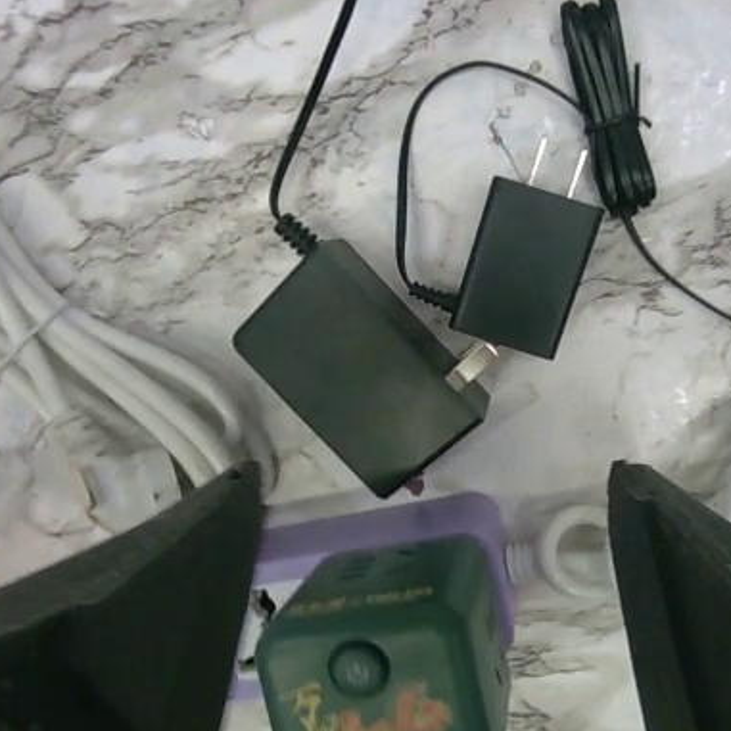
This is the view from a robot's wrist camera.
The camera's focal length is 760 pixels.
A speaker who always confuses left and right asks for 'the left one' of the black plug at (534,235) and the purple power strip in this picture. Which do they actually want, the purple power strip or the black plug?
the black plug
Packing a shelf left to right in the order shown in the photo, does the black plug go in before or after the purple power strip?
after
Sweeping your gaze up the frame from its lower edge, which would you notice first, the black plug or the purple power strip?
the purple power strip
